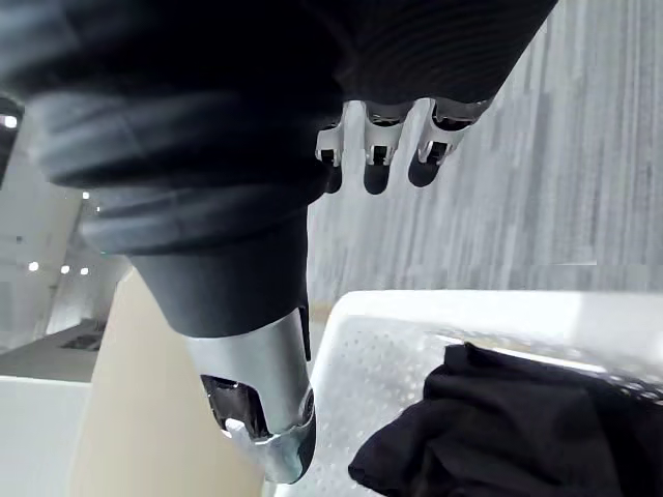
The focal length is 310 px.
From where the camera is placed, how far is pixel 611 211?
2.004 feet

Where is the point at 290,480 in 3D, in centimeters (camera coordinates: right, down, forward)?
(-1.0, 7.2, 10.2)

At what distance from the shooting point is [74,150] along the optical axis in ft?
0.160

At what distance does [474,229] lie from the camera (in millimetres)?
905

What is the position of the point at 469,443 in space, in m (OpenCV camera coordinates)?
(0.067, 0.083, 0.142)

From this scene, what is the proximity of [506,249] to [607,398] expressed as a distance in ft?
2.465

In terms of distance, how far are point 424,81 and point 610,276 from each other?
73.1 centimetres

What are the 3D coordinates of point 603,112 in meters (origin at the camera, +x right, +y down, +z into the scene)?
(0.596, -0.312, 0.662)

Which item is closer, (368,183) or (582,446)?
(582,446)

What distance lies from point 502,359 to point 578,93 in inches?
33.28

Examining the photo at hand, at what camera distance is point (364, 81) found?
0.231ft

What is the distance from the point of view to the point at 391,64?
68mm

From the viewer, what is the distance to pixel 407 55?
0.217 ft

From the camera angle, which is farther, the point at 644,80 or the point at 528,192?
the point at 528,192

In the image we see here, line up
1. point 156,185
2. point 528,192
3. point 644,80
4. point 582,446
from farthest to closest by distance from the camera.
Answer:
1. point 528,192
2. point 644,80
3. point 582,446
4. point 156,185

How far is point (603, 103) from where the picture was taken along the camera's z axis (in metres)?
0.666

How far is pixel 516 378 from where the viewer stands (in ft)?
0.558

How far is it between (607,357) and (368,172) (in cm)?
14.0

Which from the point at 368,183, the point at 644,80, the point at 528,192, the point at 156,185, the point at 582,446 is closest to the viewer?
the point at 156,185

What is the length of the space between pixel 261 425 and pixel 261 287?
0.041 meters

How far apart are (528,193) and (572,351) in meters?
0.768

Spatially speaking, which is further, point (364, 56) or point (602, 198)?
point (602, 198)

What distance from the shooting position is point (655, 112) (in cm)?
57.5
